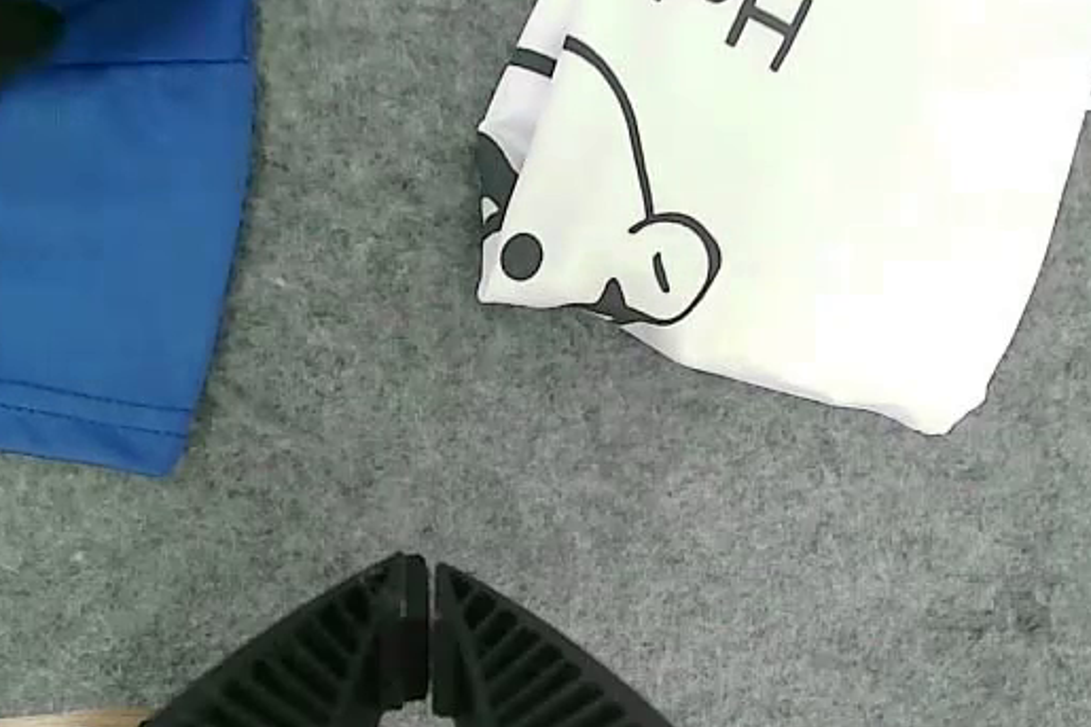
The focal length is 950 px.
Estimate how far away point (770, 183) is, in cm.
23.1
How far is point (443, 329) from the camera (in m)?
0.251
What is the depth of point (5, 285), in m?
0.223
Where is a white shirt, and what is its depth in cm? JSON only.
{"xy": [818, 153], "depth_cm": 23.2}
